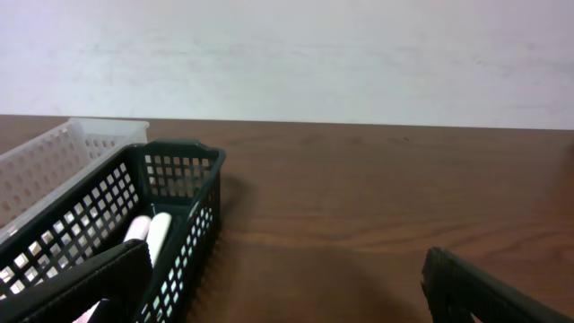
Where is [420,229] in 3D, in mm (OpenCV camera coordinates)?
(164, 83, 348)

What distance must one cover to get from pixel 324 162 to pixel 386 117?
0.686ft

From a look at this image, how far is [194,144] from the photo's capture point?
0.341m

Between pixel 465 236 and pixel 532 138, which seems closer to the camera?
pixel 465 236

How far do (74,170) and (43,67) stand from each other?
0.347 m

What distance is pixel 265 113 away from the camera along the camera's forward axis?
2.010 feet

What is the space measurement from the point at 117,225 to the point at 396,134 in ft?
1.632

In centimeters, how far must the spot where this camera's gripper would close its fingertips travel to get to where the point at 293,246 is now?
24.1

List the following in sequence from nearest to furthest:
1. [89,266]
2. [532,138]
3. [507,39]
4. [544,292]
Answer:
[89,266], [544,292], [507,39], [532,138]

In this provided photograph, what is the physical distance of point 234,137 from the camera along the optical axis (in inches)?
22.15

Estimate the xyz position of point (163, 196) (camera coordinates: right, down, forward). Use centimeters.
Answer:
(-15.5, 4.7, 37.4)

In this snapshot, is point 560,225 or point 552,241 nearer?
point 552,241

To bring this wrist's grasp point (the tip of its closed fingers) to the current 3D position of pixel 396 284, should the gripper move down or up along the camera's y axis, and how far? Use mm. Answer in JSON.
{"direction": "down", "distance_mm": 87}

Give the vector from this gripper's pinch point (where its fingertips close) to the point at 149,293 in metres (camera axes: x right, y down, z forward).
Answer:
(-0.088, 0.053, 0.094)

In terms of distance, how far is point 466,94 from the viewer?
1.849 ft

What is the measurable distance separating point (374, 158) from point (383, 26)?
23.2 centimetres

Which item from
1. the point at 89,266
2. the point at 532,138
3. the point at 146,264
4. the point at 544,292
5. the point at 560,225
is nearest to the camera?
the point at 89,266

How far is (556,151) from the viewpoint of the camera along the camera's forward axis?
0.513m

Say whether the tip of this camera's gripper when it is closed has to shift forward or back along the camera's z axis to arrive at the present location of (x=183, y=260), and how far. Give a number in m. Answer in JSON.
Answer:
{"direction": "forward", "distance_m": 0.154}

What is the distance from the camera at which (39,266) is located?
0.234 meters

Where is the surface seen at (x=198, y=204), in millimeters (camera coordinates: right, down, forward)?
(-78, 40, 264)

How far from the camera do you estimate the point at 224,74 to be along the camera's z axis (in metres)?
0.572

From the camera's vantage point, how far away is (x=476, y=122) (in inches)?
23.38

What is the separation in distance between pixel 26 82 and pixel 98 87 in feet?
0.509

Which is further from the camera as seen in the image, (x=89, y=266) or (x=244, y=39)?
(x=244, y=39)

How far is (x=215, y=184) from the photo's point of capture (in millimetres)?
322

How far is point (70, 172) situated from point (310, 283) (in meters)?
0.345
